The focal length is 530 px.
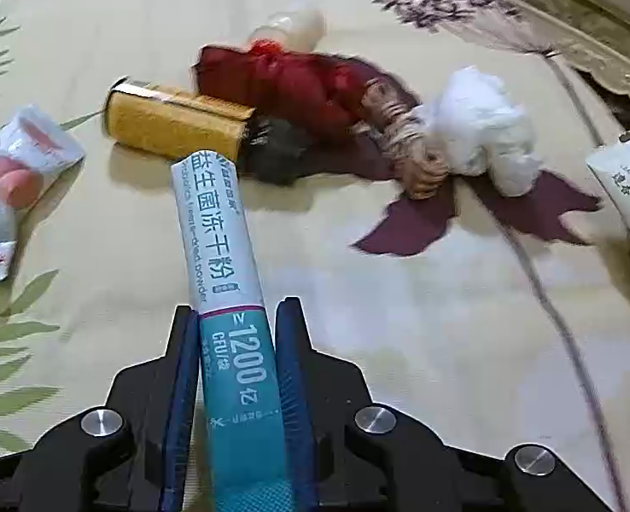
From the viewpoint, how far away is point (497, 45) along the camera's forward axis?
0.852ft

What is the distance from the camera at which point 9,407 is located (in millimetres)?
120

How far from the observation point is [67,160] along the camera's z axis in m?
0.165

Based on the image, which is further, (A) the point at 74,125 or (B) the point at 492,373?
(A) the point at 74,125

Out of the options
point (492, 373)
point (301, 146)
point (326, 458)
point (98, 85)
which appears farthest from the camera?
point (98, 85)

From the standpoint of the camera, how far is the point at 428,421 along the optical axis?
138 mm

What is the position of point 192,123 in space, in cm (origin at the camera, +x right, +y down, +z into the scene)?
(-4.0, -4.4, 16.5)

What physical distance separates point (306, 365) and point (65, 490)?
51 mm

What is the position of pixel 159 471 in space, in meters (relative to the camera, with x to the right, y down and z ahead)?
(-0.022, 0.033, 0.072)

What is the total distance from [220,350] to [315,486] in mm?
48

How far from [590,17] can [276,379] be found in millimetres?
1556

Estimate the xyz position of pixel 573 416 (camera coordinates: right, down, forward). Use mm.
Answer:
(81, 51, 144)

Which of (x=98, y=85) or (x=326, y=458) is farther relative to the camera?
(x=98, y=85)

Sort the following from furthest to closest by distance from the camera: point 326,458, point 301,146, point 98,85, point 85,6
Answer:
1. point 85,6
2. point 98,85
3. point 301,146
4. point 326,458

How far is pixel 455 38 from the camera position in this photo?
0.852ft

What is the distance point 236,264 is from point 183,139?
0.065 metres

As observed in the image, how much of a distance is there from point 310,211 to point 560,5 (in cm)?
148.6

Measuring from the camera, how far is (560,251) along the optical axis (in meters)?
0.181

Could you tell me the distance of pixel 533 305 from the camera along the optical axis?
16.5cm

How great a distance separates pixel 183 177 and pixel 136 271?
0.116ft

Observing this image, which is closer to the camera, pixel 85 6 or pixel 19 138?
pixel 19 138

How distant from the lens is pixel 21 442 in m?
0.115

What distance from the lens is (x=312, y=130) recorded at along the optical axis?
0.592ft
